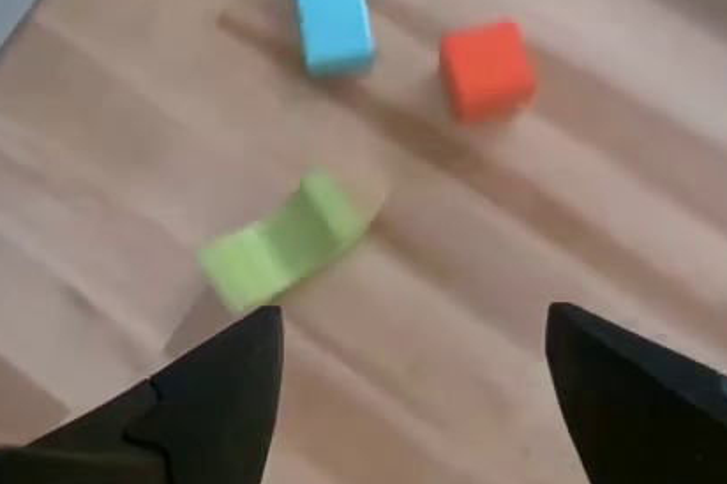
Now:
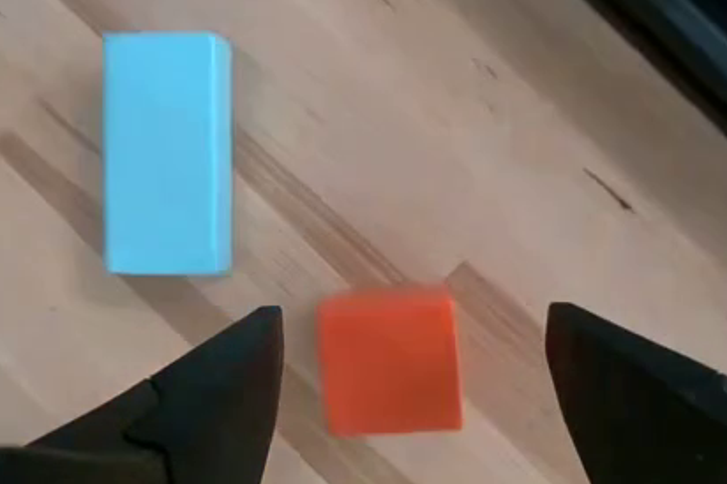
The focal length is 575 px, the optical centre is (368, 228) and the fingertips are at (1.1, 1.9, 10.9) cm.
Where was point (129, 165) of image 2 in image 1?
[314, 0]
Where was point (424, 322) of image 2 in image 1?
[504, 35]
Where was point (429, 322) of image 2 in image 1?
[506, 34]
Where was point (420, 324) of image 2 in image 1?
[502, 36]
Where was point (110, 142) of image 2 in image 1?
out of view
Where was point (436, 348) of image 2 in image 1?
[514, 49]
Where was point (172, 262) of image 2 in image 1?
[341, 53]
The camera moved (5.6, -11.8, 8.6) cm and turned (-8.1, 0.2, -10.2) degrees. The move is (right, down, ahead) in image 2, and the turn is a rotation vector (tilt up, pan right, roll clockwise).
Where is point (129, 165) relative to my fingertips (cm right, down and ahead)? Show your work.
Same point in image 1: (314, 0)
Lens distortion: small
Corrected for the turn = (314, 0) rotated by (8.1, -0.2, 10.2) degrees = (360, -107)
Shift in y = -107 − 165 = -272 px
Pixels from centre = -107 − 228 = -335 px
Depth = (focal length × move down − pixels from centre × move ahead) / shift = (575 × (-11.8) − (-335) × 8.6) / (-272) = (-6785 − (-2881)) / (-272) = -3904 / (-272) = 14.4 cm
Right of the camera = (x − centre x) × depth / focal length = (129 − 368) × 14.4 / 575 = -6.0 cm
Down from the camera = (y − centre y) × depth / focal length = (165 − 228) × 14.4 / 575 = -1.6 cm
From the fingertips = (right, down, depth) − fingertips = (-6.0, -1.6, 14.4) − (1.1, 1.9, 10.9) = (-7.1, -3.5, 3.5) cm
Would closing now pinch that exact spot? no
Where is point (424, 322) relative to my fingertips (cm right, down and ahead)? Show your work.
Same point in image 1: (504, 35)
Lens distortion: small
Corrected for the turn = (504, 35) rotated by (8.1, -0.2, 10.2) degrees = (551, -31)
Shift in y = -31 − 322 = -353 px
Pixels from centre = -31 − 228 = -259 px
Depth = (focal length × move down − pixels from centre × move ahead) / shift = (575 × (-11.8) − (-259) × 8.6) / (-353) = (-6785 − (-2227.4)) / (-353) = -4557.6 / (-353) = 12.9 cm
Right of the camera = (x − centre x) × depth / focal length = (424 − 368) × 12.9 / 575 = 1.3 cm
Down from the camera = (y − centre y) × depth / focal length = (322 − 228) × 12.9 / 575 = 2.1 cm
From the fingertips = (right, down, depth) − fingertips = (1.3, 2.1, 12.9) − (1.1, 1.9, 10.9) = (0.2, 0.2, 2.0) cm
Would closing now pinch that exact spot? no
